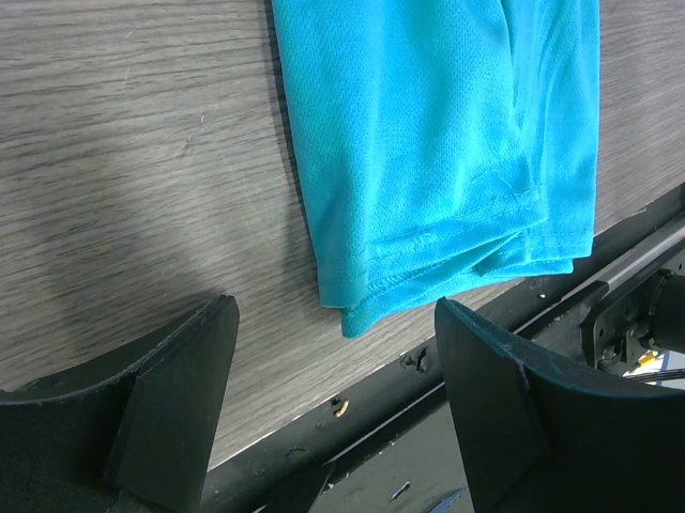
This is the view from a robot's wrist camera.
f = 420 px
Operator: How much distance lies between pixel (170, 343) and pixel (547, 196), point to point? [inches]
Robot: about 8.8 in
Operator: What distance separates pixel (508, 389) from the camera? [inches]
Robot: about 3.4 in
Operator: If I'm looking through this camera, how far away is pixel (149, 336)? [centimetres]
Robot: about 10.4 cm
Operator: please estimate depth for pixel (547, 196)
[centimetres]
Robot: about 24.3 cm
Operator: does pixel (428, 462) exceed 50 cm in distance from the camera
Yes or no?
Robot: no
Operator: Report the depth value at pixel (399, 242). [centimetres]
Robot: about 18.3 cm
